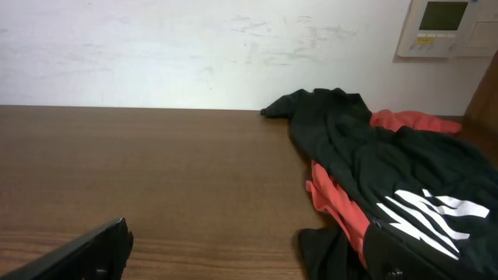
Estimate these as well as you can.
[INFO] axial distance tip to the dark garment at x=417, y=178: 220 millimetres
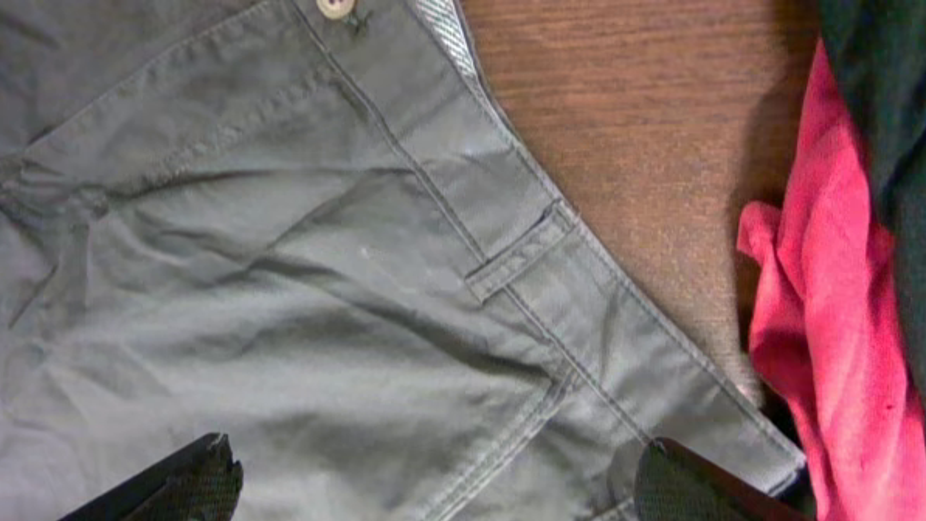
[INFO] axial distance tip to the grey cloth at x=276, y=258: 128 millimetres
